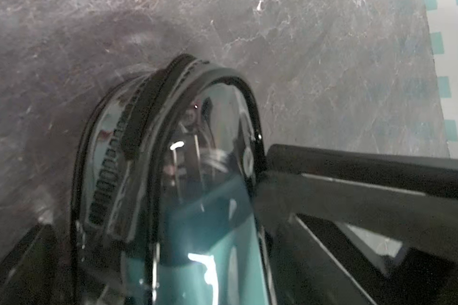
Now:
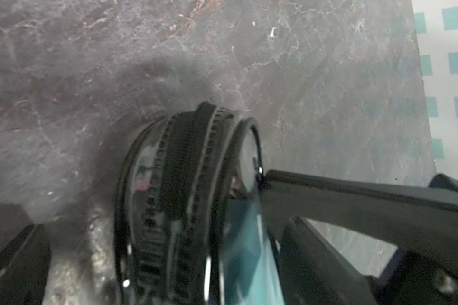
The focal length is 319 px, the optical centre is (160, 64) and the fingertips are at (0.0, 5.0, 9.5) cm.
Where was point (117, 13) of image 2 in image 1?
out of view
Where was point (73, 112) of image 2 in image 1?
[14, 91]
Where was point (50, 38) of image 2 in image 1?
out of view
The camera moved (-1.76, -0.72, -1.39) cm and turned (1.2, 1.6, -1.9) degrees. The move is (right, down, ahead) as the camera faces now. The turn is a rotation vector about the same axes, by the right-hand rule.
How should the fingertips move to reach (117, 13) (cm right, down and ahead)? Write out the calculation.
In image 1: out of view, so can't triangulate
Depth ~ 12.6 cm
Right of the camera = (x - centre x) * depth / focal length = (117 - 160) * 12.6 / 319 = -1.7 cm
Down from the camera = (y - centre y) * depth / focal length = (13 - 64) * 12.6 / 319 = -2.0 cm
Offset = (right, down, depth) - fingertips = (-1.7, -2.0, 12.6) - (0.0, 5.0, 9.5) = (-1.7, -7.0, 3.1) cm
Is that point where the fingertips would close? no
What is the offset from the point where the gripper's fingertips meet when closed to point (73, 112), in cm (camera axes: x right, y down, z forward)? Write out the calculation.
In image 1: (14, 91)
Lens distortion: small
Corrected for the turn = (14, 91) rotated by (-1.2, -1.6, 1.9) degrees = (2, 93)
Parallax in x = 2 - 73 = -71 px
Pixels from centre = 2 - 160 = -158 px
Depth = (focal length * move right - pixels from centre * move ahead) / parallax = (319 * (-1.76) - (-158) * (-1.39)) / (-71) = (-561.44 - 219.62) / (-71) = -781.06 / (-71) = 11.0 cm
Right of the camera = (x - centre x) * depth / focal length = (73 - 160) * 11.0 / 319 = -3.0 cm
Down from the camera = (y - centre y) * depth / focal length = (112 - 64) * 11.0 / 319 = 1.7 cm
Offset = (right, down, depth) - fingertips = (-3.0, 1.7, 11.0) - (0.0, 5.0, 9.5) = (-3.0, -3.3, 1.5) cm
Is that point where the fingertips would close? no
